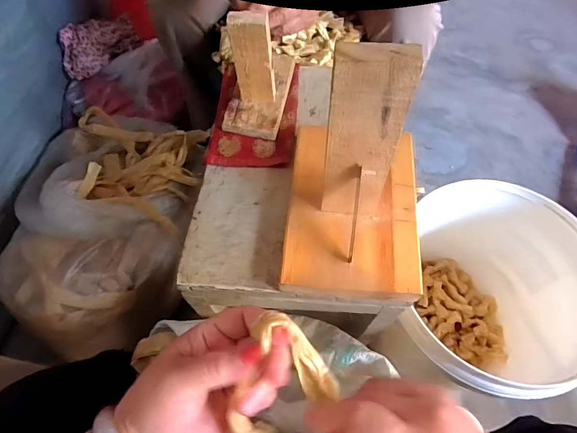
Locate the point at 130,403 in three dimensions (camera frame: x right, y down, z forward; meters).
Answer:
(-0.103, 0.122, 0.244)

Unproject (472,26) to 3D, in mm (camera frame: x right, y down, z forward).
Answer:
(647, -668, 1312)

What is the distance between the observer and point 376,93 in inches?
10.29

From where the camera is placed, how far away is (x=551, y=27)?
126.6 centimetres

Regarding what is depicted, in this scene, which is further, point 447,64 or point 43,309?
point 447,64

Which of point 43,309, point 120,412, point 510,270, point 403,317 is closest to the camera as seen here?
point 120,412

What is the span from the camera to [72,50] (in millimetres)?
942

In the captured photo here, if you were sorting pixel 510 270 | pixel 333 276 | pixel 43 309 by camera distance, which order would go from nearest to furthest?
pixel 333 276 < pixel 43 309 < pixel 510 270

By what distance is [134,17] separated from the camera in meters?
1.171

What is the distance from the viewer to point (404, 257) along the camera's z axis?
0.379 m

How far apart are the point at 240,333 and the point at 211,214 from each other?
20.5cm

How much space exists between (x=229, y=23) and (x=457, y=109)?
0.894 metres

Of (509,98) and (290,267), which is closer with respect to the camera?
(290,267)

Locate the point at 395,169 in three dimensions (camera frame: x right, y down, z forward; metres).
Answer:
(0.125, -0.055, 0.433)

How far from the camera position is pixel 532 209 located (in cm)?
57.6

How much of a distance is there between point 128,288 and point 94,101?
23.48 inches

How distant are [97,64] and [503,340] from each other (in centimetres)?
112.4

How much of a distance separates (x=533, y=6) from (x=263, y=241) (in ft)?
4.870

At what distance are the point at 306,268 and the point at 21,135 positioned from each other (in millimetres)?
834

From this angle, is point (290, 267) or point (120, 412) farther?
point (290, 267)

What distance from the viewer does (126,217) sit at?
0.648 m

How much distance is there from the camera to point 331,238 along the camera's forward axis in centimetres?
38.6

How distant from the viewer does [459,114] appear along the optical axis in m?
1.083
